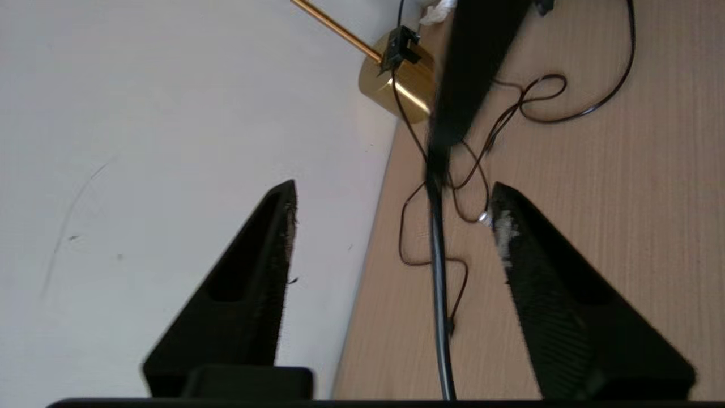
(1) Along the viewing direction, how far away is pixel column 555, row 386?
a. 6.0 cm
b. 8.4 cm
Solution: b
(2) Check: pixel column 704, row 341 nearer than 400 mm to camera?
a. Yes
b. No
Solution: a
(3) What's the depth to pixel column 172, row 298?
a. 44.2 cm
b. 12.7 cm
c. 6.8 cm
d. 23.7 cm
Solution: a
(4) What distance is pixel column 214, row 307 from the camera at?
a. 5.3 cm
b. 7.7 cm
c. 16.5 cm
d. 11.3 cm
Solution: b
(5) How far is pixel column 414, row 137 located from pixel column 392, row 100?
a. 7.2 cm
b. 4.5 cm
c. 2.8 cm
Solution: a
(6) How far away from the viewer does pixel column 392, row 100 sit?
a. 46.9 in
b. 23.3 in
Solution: b
